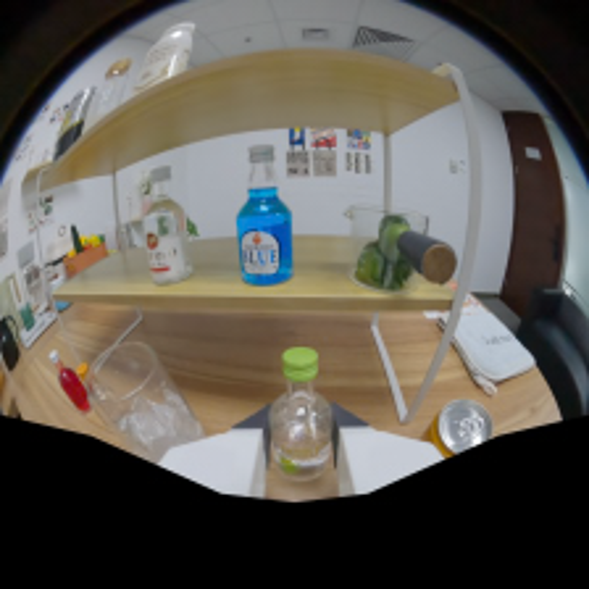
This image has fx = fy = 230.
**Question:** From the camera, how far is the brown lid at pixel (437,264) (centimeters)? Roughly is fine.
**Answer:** ~9 cm

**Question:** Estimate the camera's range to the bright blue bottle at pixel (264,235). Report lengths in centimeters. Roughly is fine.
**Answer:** ~14 cm

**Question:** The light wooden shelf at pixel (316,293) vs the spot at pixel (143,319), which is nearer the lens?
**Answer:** the light wooden shelf at pixel (316,293)

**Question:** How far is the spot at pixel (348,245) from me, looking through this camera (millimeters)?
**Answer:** ~268 mm

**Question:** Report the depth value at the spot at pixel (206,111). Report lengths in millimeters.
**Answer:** ~154 mm

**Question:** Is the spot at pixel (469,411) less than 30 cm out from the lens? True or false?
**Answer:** true

